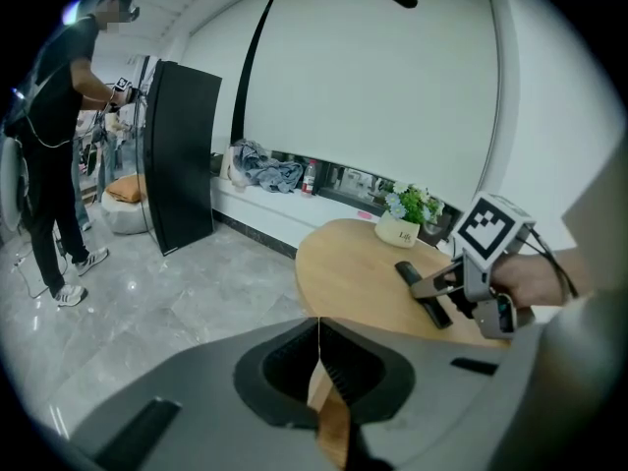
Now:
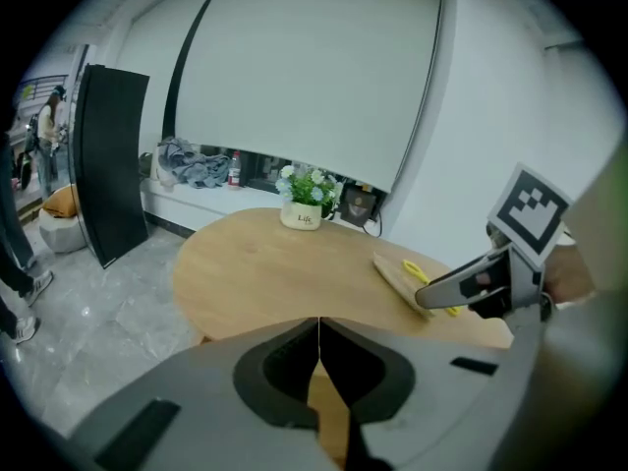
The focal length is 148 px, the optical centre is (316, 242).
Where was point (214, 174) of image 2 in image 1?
[286, 180]
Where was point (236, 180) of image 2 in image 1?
[310, 188]
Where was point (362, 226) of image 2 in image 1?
[434, 246]
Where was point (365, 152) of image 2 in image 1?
[444, 169]
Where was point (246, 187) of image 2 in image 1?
[317, 195]
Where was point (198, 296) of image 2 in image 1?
[341, 318]
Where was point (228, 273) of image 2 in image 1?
[360, 291]
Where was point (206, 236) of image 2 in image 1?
[316, 245]
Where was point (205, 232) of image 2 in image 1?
[313, 240]
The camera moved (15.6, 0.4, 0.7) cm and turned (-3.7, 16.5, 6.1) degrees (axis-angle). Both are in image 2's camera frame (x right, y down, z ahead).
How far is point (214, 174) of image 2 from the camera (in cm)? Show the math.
In image 1: (286, 180)
Lens distortion: too large to triangulate
Estimated depth ≈ 81.4 cm
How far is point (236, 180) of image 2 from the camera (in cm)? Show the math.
In image 1: (310, 188)
Lens distortion: too large to triangulate
Estimated depth ≈ 77.3 cm
